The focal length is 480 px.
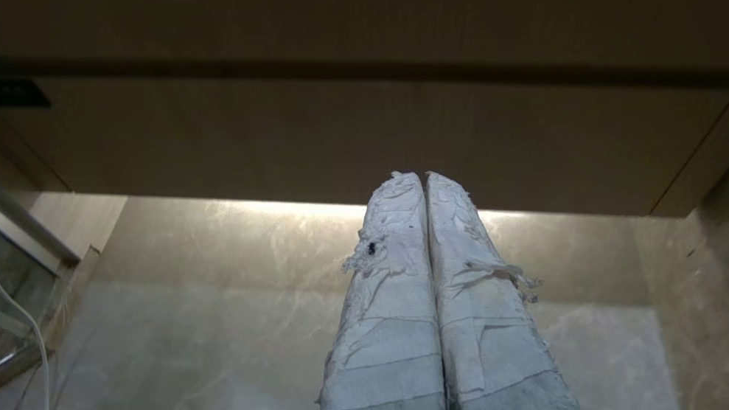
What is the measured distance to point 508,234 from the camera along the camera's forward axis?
0.977m

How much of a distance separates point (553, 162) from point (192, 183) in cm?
58.2

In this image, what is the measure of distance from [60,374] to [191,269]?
29.4 cm

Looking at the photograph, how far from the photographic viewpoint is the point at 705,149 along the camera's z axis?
618mm

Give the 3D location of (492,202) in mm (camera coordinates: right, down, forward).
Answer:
(208, -4, 765)

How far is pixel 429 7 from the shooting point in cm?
50.8

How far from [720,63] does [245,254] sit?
0.853m

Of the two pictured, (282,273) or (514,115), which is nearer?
(514,115)

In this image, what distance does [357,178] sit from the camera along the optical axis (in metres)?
0.754

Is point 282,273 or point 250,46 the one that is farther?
point 282,273

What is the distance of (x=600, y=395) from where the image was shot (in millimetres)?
766

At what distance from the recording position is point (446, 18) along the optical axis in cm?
51.5

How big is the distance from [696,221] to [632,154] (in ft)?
0.627

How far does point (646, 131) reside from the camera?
0.615m

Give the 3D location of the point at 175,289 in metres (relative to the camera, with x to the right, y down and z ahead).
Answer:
(-0.384, 0.172, 0.969)

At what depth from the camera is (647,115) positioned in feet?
1.942

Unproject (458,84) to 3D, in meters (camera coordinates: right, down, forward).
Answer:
(0.116, -0.149, 0.588)

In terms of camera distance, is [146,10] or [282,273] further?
[282,273]

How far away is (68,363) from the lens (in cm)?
89.4

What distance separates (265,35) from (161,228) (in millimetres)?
654

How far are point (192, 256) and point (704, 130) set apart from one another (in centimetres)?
93.0
